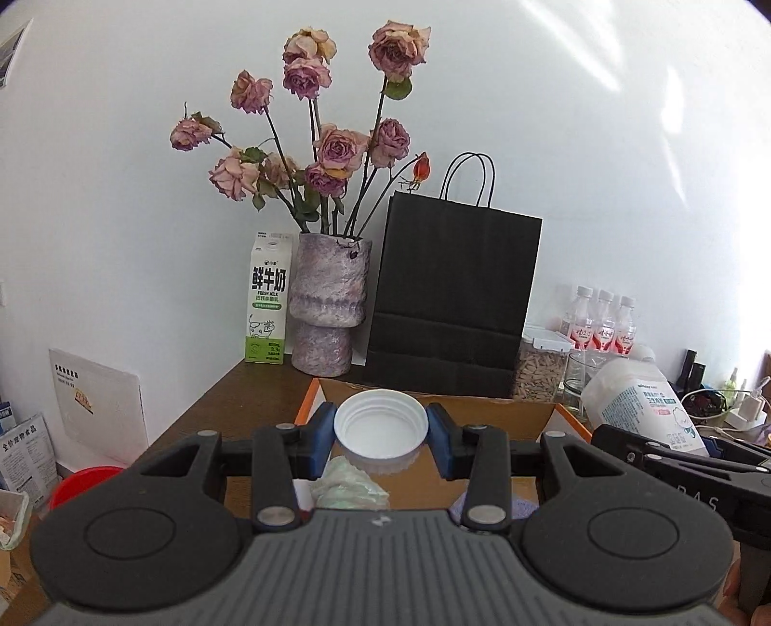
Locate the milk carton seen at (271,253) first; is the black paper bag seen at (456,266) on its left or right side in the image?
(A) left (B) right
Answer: (B)
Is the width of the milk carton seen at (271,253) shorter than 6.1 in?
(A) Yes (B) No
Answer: (A)
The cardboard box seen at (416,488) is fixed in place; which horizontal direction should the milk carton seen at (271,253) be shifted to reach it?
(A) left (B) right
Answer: (B)
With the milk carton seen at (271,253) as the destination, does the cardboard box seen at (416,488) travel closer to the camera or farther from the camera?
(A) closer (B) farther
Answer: (B)
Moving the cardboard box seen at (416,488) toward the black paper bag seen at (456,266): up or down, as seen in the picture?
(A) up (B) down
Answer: (A)
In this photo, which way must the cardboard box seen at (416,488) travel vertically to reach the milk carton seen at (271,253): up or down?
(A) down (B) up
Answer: (B)
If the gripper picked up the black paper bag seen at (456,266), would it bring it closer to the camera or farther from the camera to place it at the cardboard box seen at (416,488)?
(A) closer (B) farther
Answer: (A)
